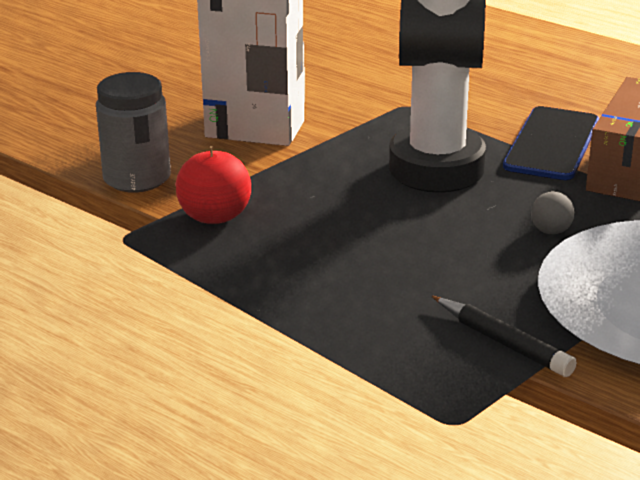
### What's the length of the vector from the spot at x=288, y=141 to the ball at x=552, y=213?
33 centimetres

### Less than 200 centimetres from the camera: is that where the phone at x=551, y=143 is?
Yes

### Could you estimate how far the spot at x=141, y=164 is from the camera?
136 centimetres

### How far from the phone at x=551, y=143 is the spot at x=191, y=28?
55 centimetres

